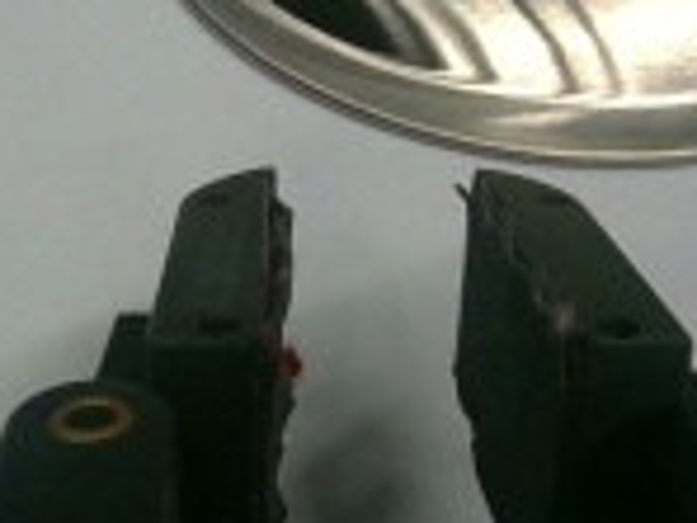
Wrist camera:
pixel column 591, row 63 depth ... 150 millimeters
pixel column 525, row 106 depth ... 147 millimeters
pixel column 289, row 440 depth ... 121 millimeters
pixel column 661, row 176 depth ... 144 millimeters
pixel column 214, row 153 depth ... 145 millimeters
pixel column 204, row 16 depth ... 160 millimeters
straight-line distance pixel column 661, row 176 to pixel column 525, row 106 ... 21 millimeters
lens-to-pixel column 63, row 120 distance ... 148 millimeters
